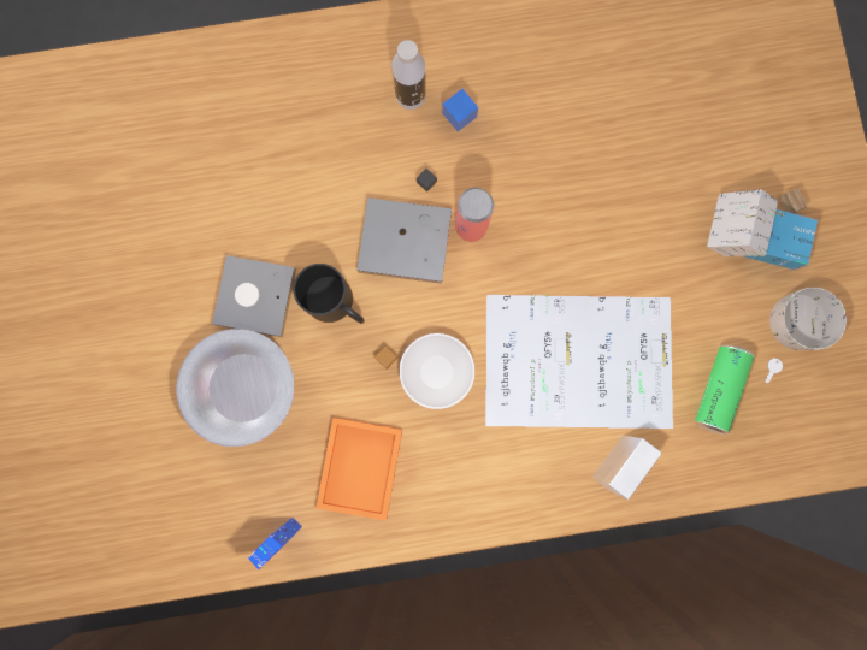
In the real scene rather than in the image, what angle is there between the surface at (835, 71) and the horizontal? 0°
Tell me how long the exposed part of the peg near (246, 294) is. 7 millimeters
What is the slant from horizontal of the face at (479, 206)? 0°
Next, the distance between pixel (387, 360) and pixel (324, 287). 160 millimeters
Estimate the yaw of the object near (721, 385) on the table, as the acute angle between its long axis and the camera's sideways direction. 69°
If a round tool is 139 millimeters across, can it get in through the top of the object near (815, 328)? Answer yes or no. no
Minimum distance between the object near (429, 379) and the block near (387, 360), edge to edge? 15 millimeters
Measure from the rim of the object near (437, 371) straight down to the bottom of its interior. 43 millimeters
